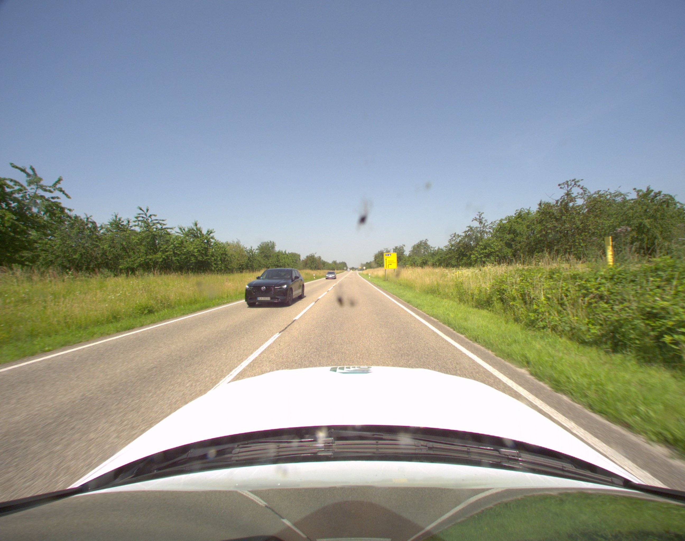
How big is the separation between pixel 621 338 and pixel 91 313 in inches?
520

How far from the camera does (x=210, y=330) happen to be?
6787 mm

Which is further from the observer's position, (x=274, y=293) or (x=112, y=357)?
(x=274, y=293)

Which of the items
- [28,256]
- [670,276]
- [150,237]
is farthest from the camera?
[150,237]

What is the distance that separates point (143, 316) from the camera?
909 cm

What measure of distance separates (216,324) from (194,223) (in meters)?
29.6

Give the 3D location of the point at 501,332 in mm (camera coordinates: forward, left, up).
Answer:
(5634, -3383, -1377)

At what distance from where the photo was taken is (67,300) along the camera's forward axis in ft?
25.9

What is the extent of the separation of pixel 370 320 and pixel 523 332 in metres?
3.83

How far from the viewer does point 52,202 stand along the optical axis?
50.1 feet

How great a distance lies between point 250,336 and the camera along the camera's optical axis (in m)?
6.05

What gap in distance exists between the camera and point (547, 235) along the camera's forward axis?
22.2 m

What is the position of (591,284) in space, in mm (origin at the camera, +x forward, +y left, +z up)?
(5747, -5477, -348)

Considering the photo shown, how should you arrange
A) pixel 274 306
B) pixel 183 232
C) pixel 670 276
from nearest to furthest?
pixel 670 276, pixel 274 306, pixel 183 232

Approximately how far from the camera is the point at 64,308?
830cm

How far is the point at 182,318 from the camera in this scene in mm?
8585

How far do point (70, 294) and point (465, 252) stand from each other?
38440mm

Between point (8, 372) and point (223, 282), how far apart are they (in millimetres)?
16646

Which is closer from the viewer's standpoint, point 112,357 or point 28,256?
point 112,357

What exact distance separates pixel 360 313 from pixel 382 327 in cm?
228

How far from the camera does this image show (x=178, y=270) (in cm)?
3222

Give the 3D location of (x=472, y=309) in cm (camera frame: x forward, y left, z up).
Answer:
(888, -433, -140)

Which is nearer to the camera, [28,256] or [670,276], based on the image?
[670,276]
